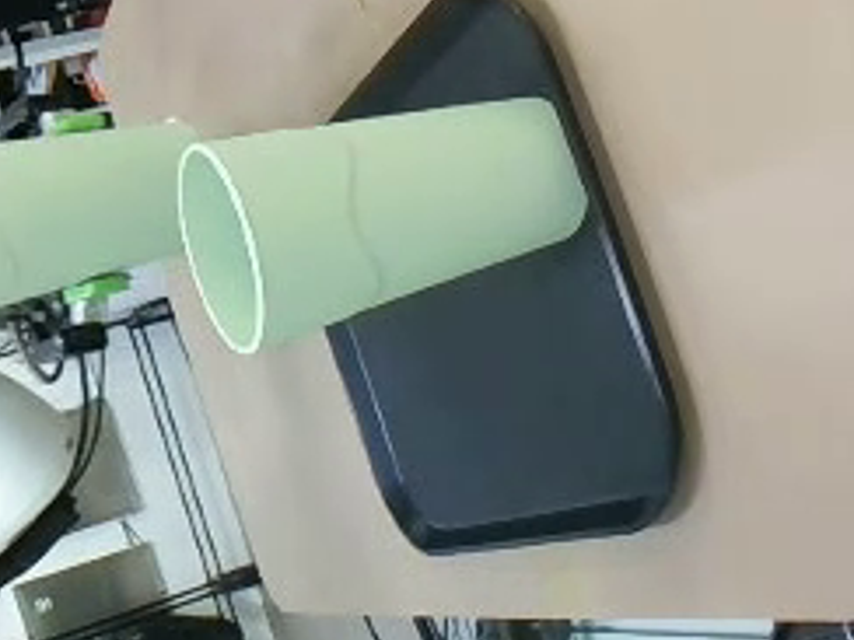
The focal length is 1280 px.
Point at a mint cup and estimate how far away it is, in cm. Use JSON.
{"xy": [327, 222], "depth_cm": 47.4}
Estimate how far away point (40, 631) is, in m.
4.06
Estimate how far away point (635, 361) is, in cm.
53.5
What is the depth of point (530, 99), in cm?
53.0
